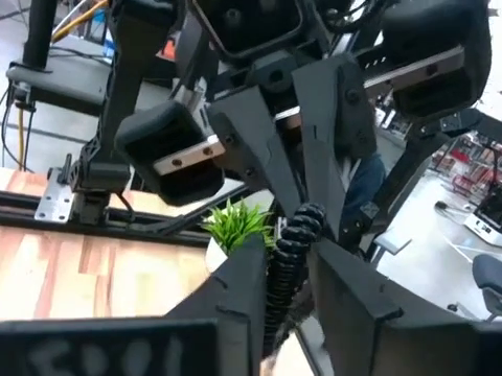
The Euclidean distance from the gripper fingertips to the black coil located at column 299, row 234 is 0.9 centimeters.
